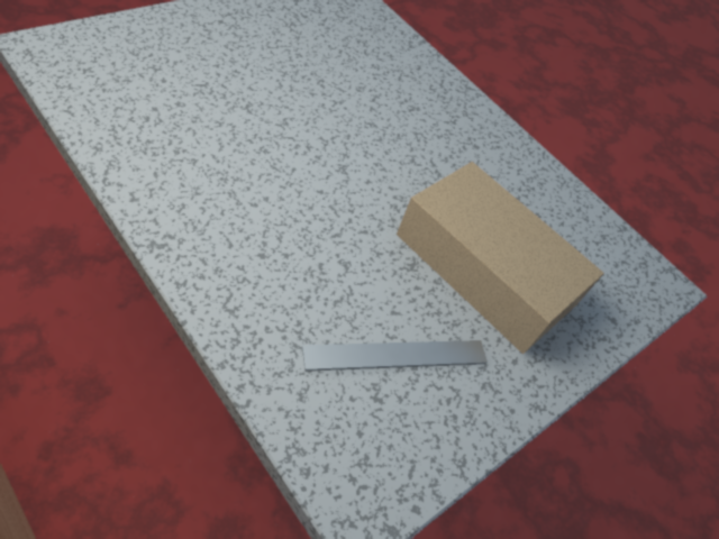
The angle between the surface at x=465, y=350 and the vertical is 90 deg.
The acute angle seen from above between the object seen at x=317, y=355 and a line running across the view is 9 deg.
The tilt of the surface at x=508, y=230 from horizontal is 0 deg.
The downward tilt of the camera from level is 51 deg.
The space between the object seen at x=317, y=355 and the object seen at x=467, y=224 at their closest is 1.0 inches.
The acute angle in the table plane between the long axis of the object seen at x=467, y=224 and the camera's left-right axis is 47 deg.
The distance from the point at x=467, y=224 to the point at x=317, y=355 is 7.9 inches.
